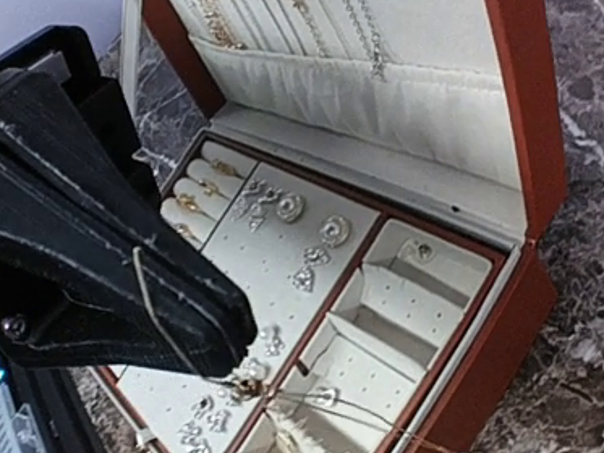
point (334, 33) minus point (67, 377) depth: -195 mm
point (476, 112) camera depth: 195 mm
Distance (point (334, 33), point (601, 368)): 184 mm
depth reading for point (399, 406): 203 mm
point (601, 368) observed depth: 213 mm
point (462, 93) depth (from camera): 192 mm
